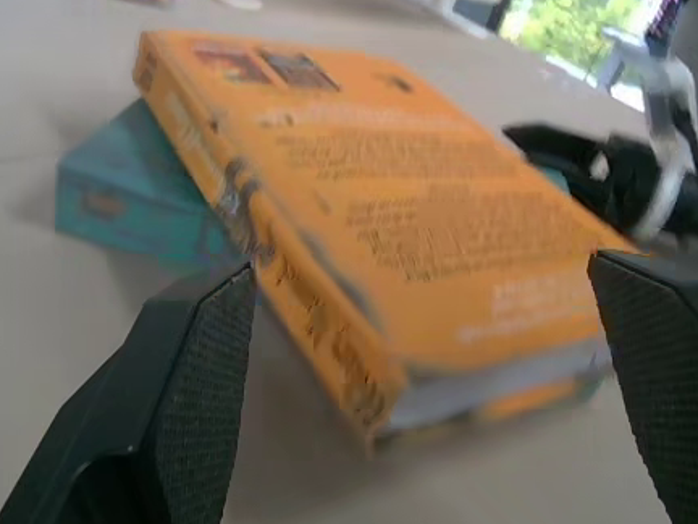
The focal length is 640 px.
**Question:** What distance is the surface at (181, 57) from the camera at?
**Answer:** It's about 27.9 cm away.

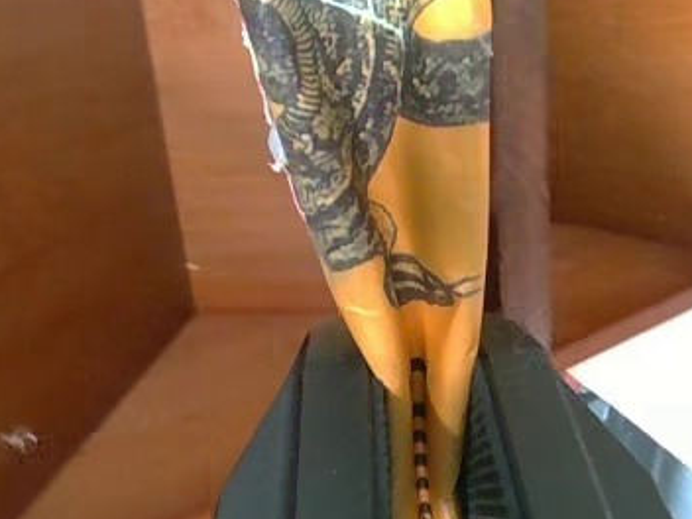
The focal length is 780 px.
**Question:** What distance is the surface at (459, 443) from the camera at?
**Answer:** It's about 7.8 cm away.

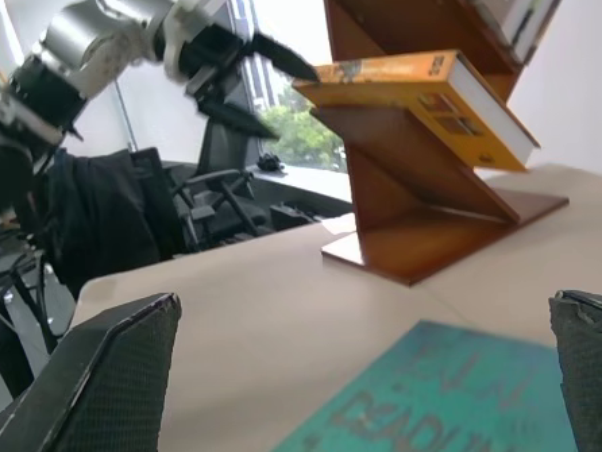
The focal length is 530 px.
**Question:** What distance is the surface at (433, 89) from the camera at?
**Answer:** It's about 46.0 cm away.

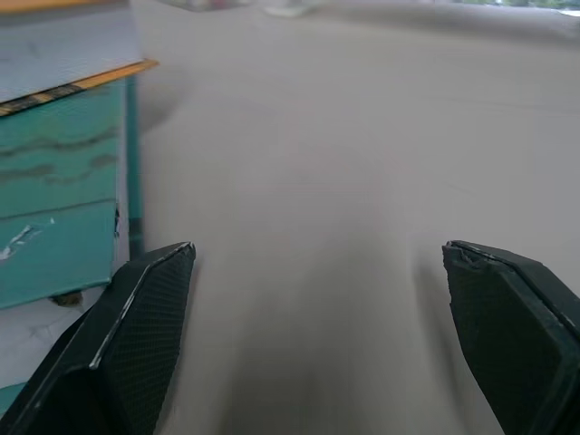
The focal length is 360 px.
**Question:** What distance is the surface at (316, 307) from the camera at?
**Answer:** It's about 10.5 cm away.

